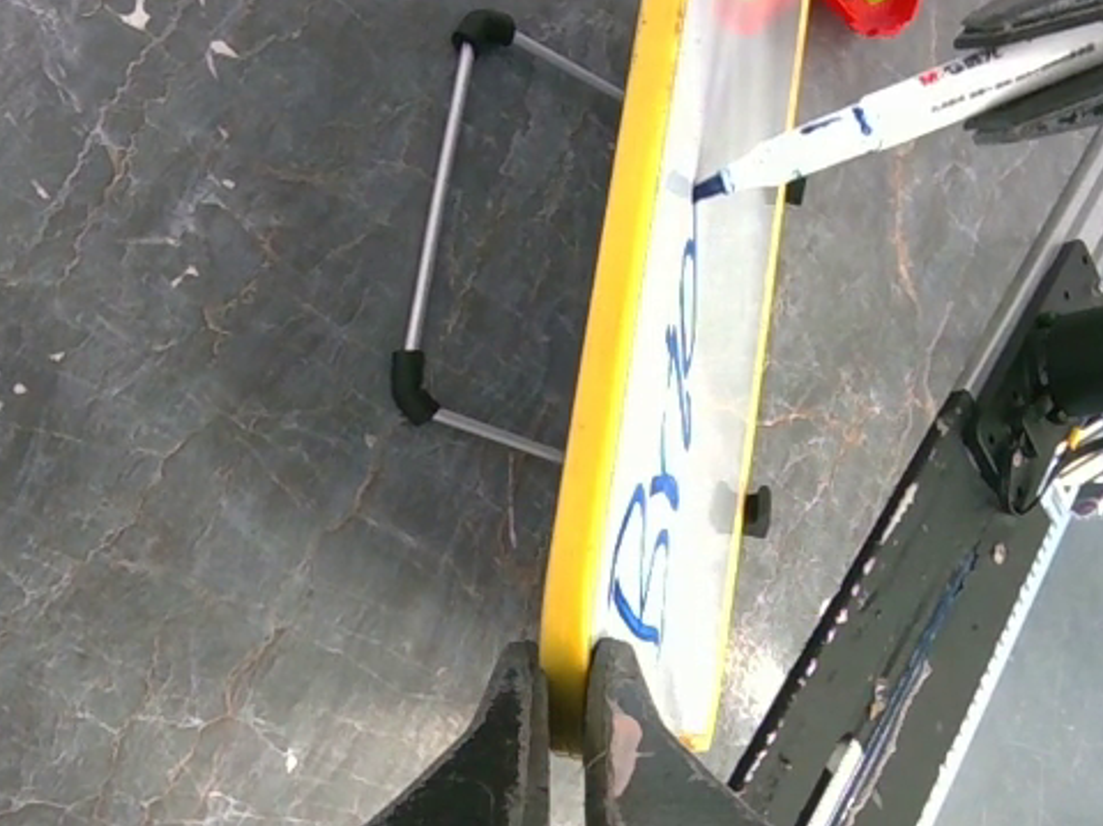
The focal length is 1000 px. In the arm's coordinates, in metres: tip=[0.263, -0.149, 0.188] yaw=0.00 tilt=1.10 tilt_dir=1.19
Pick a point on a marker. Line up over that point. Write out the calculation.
Marker: at (998, 74)
Going straight down, the gripper lands at: (216, 654)
Gap right in the image ≈ 0.067 m
Gap up in the image ≈ 0.100 m
Image right, in the arm's axes = (cos(yaw), sin(yaw)) = (cos(0.00), sin(0.00)) = (1.000, 0.000)
Image up, in the arm's axes = (-sin(yaw), cos(yaw)) = (0.000, 1.000)
Move = gap right × image right + gap up × image up = 0.067 × (1.000, 0.000) + 0.100 × (0.000, 1.000) = (0.067, 0.100) m
New position = tip + move = (0.263, -0.149) + (0.067, 0.100) = (0.330, -0.049) m
Distance to move = √(0.067² + 0.100²) = 0.120 m
Lined up before moving (within 0.02 m)? 0.120 ≥ 0.02, so no
